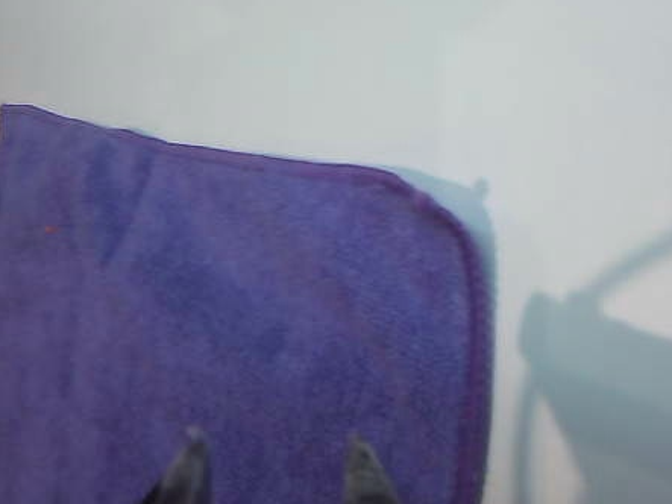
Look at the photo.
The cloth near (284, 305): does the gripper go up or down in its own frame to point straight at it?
Down.
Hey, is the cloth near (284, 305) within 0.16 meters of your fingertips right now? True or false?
True.
